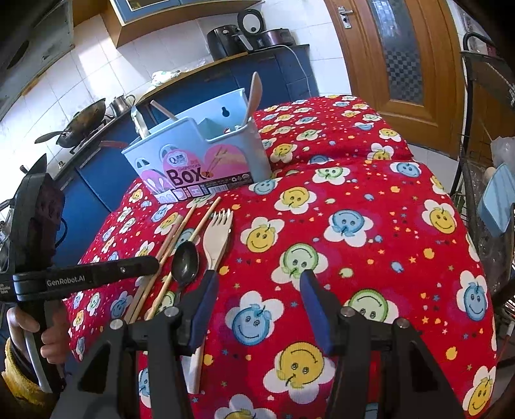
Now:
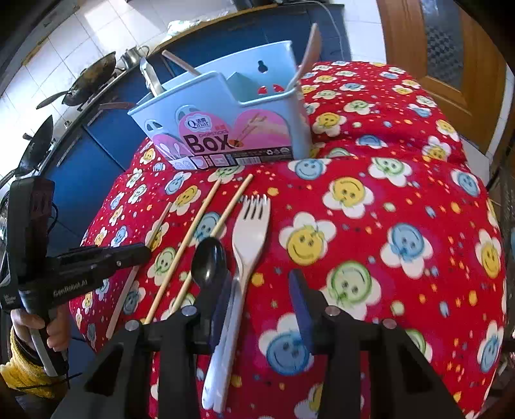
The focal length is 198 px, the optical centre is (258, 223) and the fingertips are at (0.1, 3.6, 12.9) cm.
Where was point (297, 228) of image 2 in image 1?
[254, 228]
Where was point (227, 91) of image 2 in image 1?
[197, 131]
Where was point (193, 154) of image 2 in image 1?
[174, 187]
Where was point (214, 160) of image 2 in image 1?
[191, 191]
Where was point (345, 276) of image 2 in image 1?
[295, 255]
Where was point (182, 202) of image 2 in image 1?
[165, 225]
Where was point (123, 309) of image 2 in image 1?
[111, 316]
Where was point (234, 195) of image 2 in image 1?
[205, 213]
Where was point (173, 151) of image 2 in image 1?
[158, 185]
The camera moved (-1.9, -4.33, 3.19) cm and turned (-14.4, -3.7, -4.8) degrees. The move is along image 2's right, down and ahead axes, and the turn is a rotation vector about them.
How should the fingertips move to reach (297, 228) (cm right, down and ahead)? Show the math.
Same point in image 1: (254, 228)
Lens distortion: small
With the camera's turn undone = (254, 228) rotated by (14.4, 3.7, 4.8) degrees = (269, 178)
Shift in y = 178 − 228 = -50 px
Pixels from centre = 178 − 223 = -45 px
Depth = (focal length × move down − pixels from centre × move ahead) ÷ shift = (198 × (-4.33) − (-45) × 3.19) ÷ (-50) = (-857.34 − (-143.55)) ÷ (-50) = -713.79 ÷ (-50) = 14.3 cm
Right of the camera = (x − centre x) × depth ÷ focal length = (297 − 258) × 14.3 ÷ 198 = 2.8 cm
Down from the camera = (y − centre y) × depth ÷ focal length = (228 − 223) × 14.3 ÷ 198 = 0.4 cm
From the fingertips = (right, down, depth) − fingertips = (2.8, 0.4, 14.3) − (0.1, 3.6, 12.9) = (2.7, -3.2, 1.4) cm
Would the fingertips close on that exact spot? no
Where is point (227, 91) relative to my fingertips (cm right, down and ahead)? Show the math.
Same point in image 1: (197, 131)
Lens distortion: too large to triangulate
Depth by eye ≈ 12.9 cm
Right of the camera ≈ -2.4 cm
Down from the camera ≈ -10.4 cm
From the fingertips = (right, down, depth) − fingertips = (-2.4, -10.4, 12.9) − (0.1, 3.6, 12.9) = (-2.5, -14.0, 0.0) cm
Would the fingertips close on that exact spot? no
